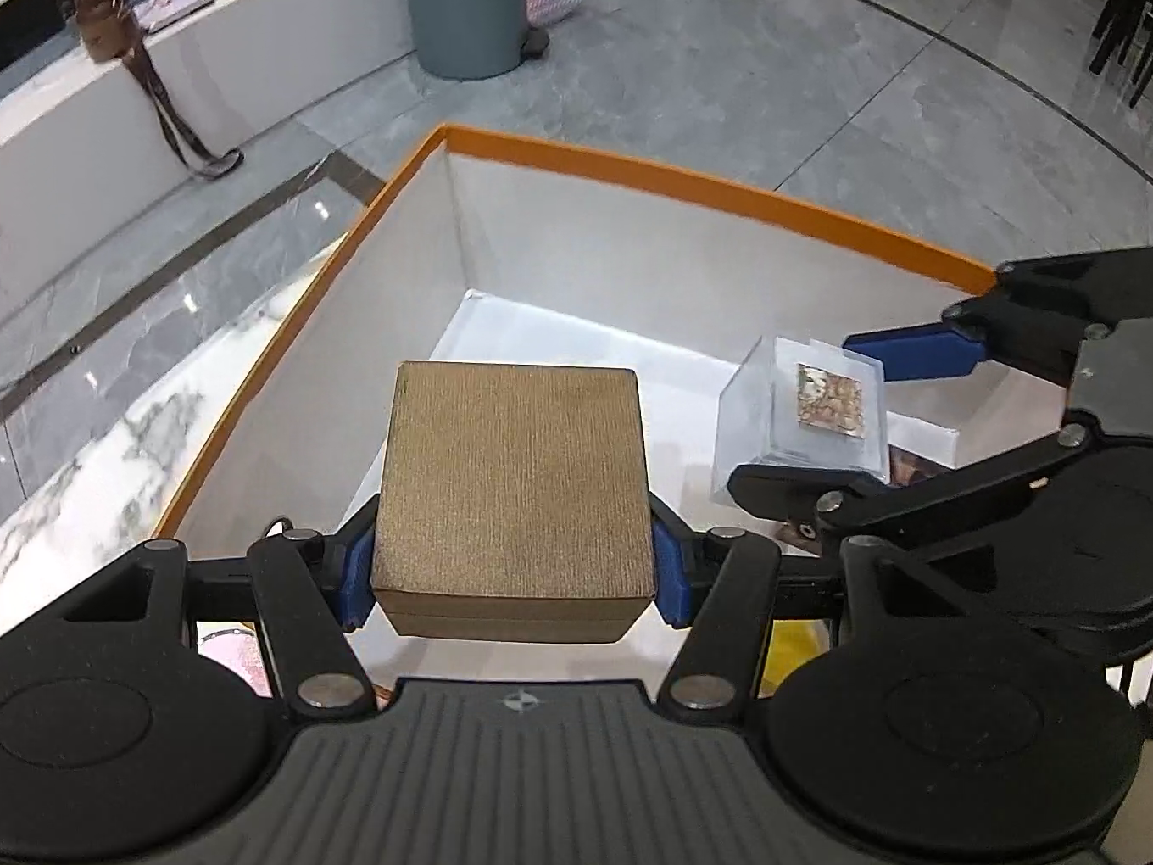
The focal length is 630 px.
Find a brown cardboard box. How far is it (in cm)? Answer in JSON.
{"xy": [513, 494], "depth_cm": 12.6}
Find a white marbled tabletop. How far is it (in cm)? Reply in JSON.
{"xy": [142, 464], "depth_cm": 28.8}
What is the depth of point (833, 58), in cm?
129.5
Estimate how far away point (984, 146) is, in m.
1.100
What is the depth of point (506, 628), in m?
0.131
